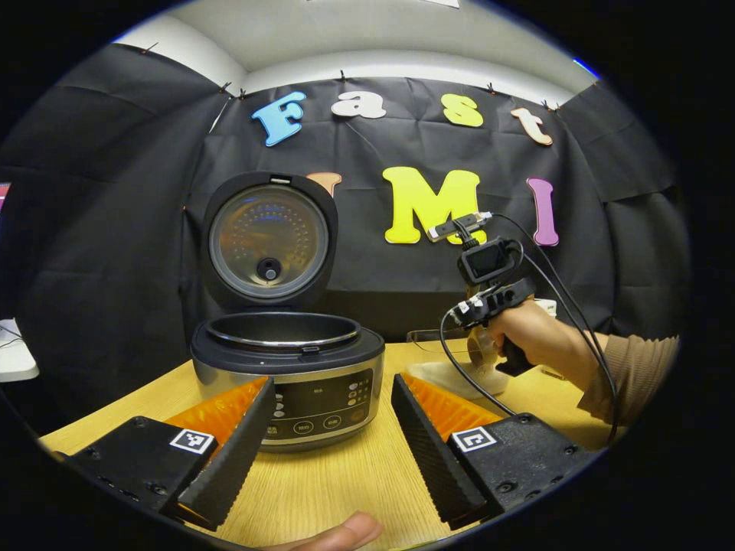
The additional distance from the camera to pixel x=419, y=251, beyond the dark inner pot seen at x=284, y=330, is 375 mm.
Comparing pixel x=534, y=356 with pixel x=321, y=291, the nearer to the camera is pixel x=534, y=356.
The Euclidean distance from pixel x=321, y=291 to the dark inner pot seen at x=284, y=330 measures 105 mm.
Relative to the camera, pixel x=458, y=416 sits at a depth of 85 mm.
